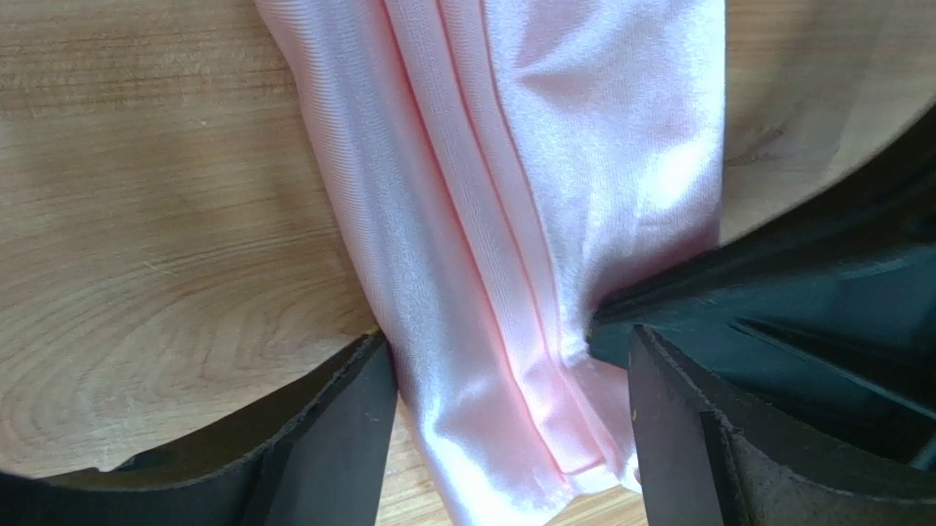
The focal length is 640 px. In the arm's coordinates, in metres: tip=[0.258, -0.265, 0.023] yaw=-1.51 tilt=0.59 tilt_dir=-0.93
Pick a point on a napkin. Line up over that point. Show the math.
Napkin: pixel (542, 77)
Spot straight below the gripper: (500, 327)
Gap right in the image: about 0.011 m
Gap up in the image: about 0.058 m
Image right, in the arm's axes = (cos(yaw), sin(yaw)) = (cos(-1.51), sin(-1.51)) = (0.061, -0.998)
Image up, in the arm's axes = (-sin(yaw), cos(yaw)) = (0.998, 0.061)
Move = gap right * image right + gap up * image up = 0.011 * (0.061, -0.998) + 0.058 * (0.998, 0.061) = (0.059, -0.007) m
Goal = tip + move = (0.258, -0.265) + (0.059, -0.007) = (0.317, -0.272) m
Length of the move = sqrt(0.059^2 + (-0.007)^2) = 0.059 m
Lined up before the move (within 0.02 m)? 0.059 >= 0.02, so no
